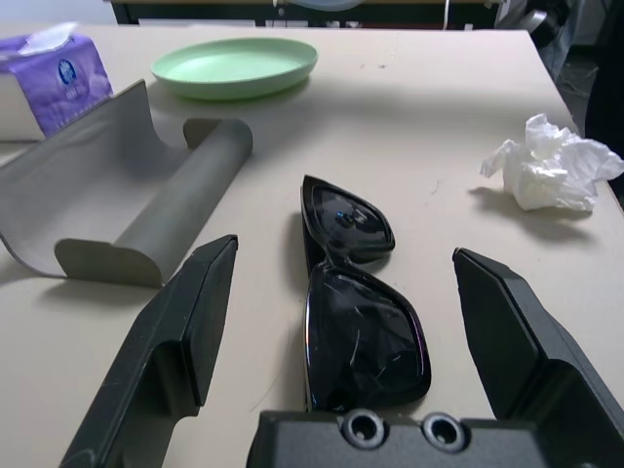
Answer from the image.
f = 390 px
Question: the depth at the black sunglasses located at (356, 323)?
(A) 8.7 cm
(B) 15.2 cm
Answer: B

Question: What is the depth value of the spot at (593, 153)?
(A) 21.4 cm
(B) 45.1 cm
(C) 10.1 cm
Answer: A

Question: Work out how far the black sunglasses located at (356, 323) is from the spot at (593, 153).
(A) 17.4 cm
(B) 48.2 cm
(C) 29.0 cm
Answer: A

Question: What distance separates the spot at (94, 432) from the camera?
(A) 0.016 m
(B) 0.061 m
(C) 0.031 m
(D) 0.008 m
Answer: B

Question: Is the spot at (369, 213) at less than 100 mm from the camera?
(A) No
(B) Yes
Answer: A

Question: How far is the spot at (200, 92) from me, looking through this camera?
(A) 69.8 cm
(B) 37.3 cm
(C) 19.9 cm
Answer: B

